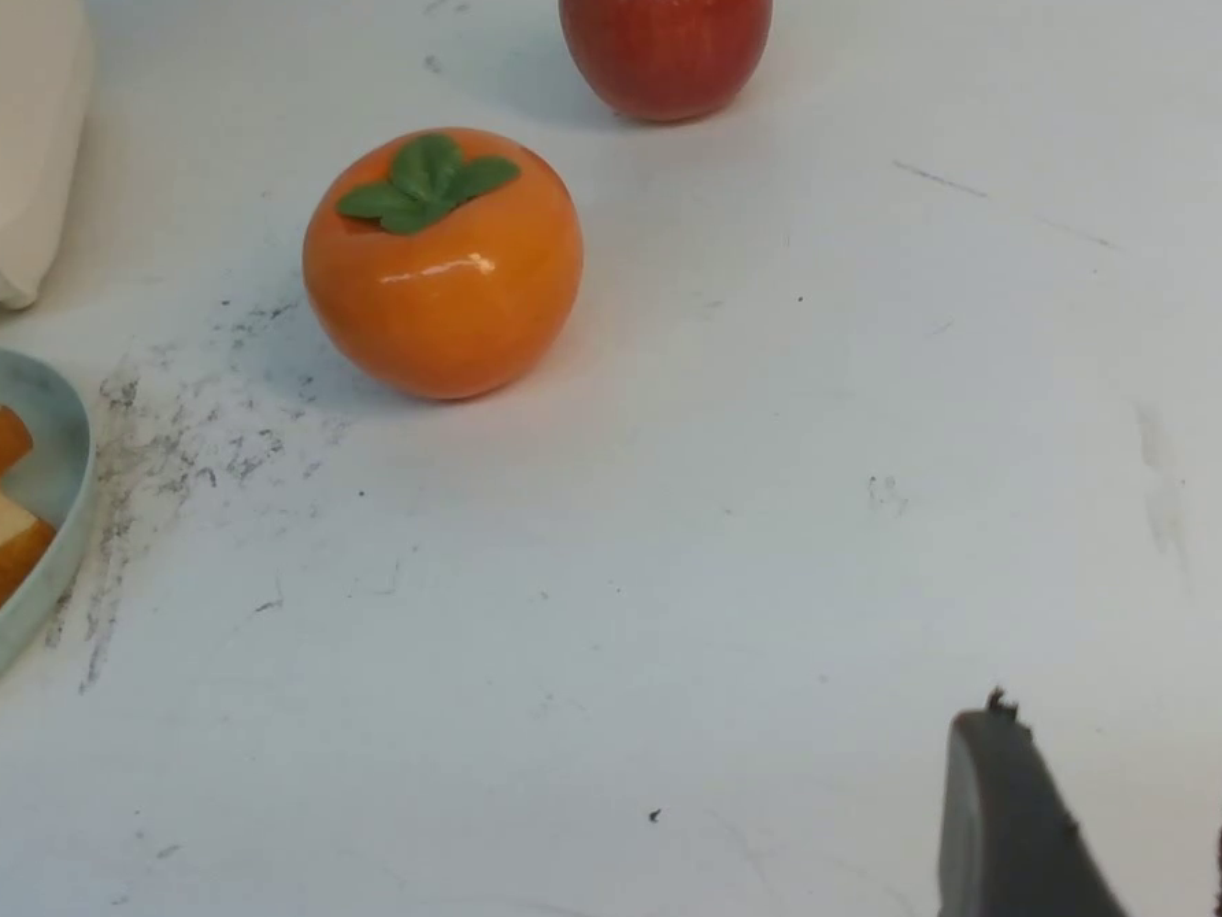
Question: Tell me how wide the persimmon is. Tell me briefly.
Answer: Maybe 80 mm.

Question: What distance is the persimmon from the camera at? Tell me briefly.
Answer: About 351 mm from the camera.

